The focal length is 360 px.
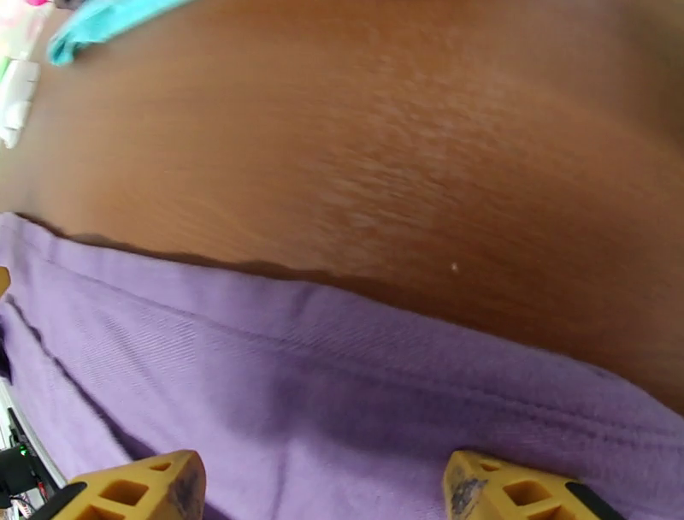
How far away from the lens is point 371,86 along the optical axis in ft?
0.31

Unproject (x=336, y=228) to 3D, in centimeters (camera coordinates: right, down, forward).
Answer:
(0.0, -1.5, 10.1)

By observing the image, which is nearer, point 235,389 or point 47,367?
point 235,389

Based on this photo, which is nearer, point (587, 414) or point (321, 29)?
point (587, 414)

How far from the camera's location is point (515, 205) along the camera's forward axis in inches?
3.22

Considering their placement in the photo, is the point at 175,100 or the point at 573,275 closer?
the point at 573,275

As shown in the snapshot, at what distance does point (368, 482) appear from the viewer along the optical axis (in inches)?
3.91

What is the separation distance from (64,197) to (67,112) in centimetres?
7.0

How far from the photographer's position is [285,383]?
0.360ft

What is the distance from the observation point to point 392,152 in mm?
93

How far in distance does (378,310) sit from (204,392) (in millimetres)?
74

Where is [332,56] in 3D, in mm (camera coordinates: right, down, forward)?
(-1, -72, 97)

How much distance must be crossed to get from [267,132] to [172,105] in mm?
56

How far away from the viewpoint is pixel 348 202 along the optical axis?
0.326 ft

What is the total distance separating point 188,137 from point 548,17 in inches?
5.34

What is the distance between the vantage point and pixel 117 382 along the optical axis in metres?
0.15

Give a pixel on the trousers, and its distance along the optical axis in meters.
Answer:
(299, 384), 0.108 meters

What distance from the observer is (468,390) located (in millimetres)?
88
